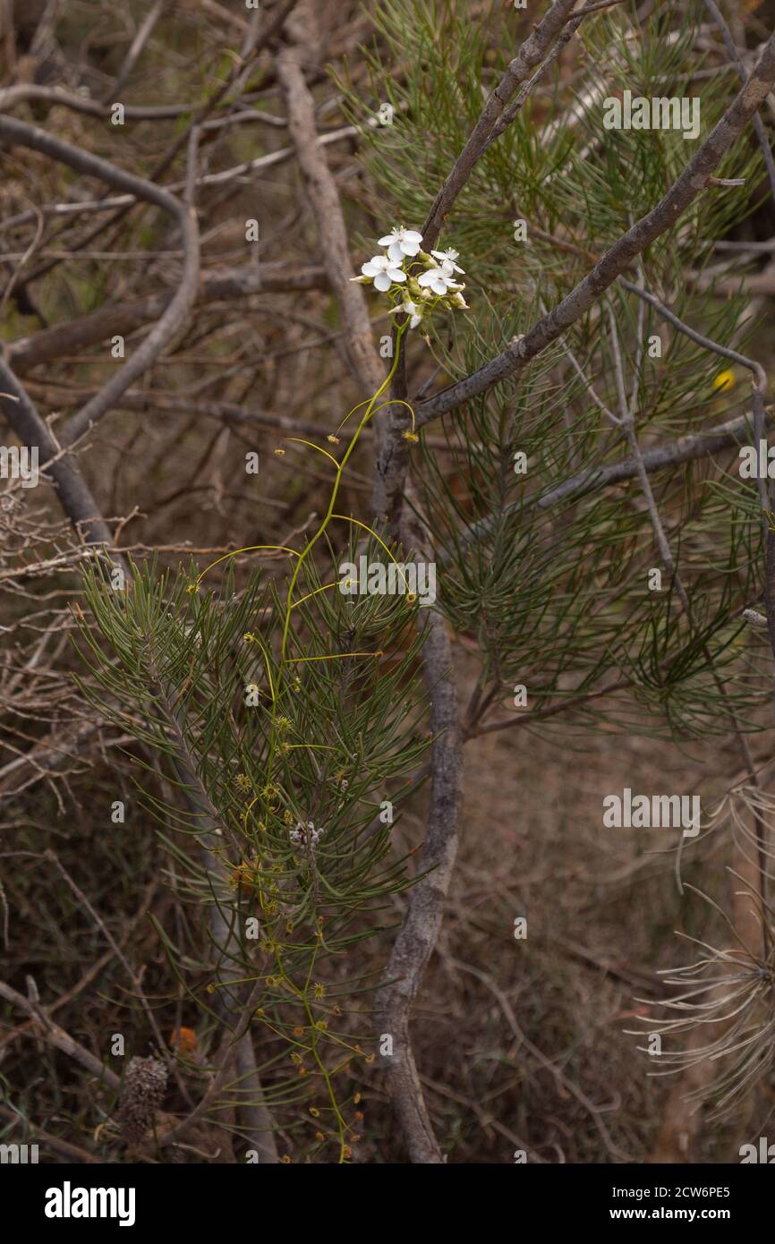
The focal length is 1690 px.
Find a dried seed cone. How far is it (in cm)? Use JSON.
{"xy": [140, 1097], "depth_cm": 101.7}
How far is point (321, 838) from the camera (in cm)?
88.7
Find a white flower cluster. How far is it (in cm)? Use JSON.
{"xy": [413, 279], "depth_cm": 83.9}
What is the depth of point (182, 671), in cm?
88.4
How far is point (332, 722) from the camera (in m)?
0.885
